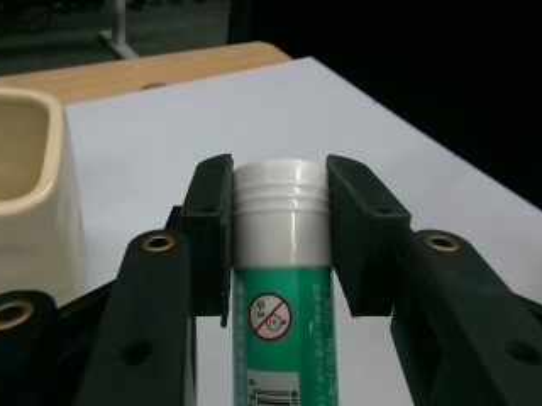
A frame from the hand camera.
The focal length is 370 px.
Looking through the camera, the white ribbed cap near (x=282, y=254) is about 8.8cm away.
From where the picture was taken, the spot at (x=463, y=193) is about 39.5cm away.
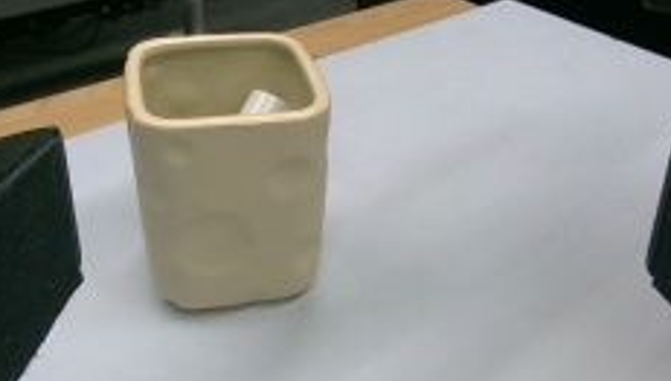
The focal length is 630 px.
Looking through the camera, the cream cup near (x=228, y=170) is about 25.3cm away.
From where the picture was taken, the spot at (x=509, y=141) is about 44.8cm away.
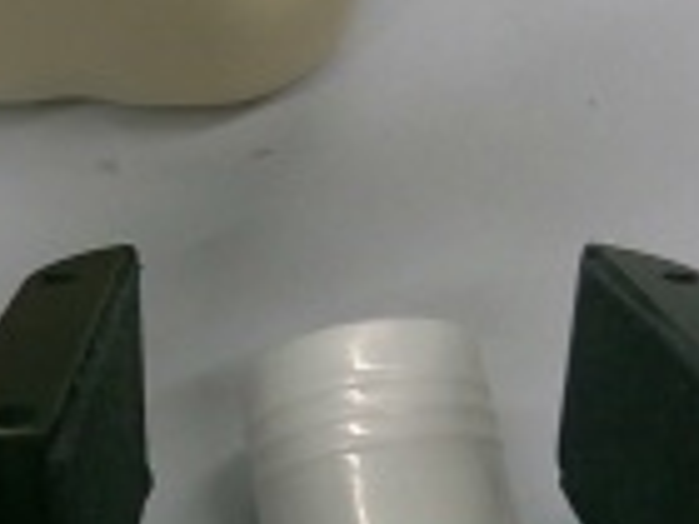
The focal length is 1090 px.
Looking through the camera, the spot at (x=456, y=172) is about 14.6cm away.
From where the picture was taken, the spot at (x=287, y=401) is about 10.5cm away.
